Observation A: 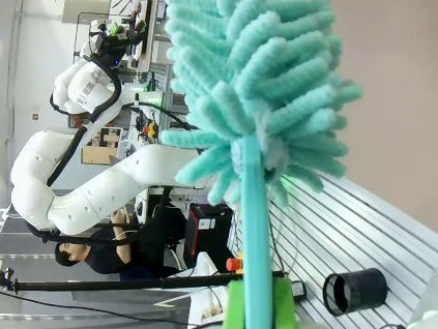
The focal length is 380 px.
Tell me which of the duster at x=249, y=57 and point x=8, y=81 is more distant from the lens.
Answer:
Point x=8, y=81
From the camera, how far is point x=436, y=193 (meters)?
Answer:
0.399 meters
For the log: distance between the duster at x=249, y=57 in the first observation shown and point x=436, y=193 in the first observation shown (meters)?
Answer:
0.359 meters
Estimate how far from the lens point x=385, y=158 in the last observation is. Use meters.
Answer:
0.484 meters
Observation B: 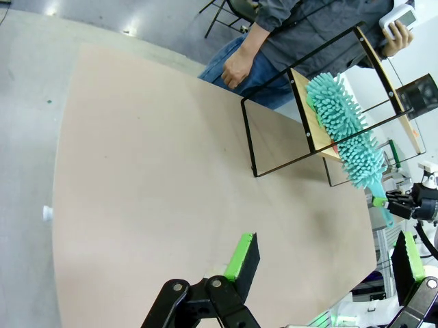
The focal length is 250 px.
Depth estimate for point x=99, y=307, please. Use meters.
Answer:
0.262 meters
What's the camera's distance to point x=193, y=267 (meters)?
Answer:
0.406 meters
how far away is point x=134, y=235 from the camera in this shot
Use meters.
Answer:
0.349 meters
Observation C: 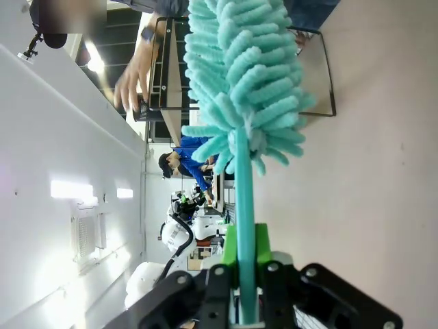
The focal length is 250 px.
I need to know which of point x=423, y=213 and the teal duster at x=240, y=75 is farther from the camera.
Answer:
Point x=423, y=213
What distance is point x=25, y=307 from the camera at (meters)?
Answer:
1.436 meters
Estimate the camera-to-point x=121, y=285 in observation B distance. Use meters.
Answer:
0.300 meters
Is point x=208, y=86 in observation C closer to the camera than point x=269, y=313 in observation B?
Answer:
Yes
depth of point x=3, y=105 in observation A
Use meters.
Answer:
4.761 meters
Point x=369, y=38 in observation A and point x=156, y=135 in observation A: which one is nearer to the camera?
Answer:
Point x=369, y=38 in observation A
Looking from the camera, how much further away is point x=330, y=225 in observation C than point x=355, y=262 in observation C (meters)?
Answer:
0.094 meters
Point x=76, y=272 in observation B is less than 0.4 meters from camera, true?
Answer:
Yes
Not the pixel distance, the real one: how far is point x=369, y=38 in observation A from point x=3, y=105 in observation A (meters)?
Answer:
5.420 meters
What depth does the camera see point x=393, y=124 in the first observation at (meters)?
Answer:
0.471 meters
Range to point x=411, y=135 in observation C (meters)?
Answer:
0.246 meters
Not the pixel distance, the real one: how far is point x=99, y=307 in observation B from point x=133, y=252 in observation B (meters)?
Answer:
0.099 meters
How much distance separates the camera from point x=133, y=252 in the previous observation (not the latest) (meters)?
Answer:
0.336 meters
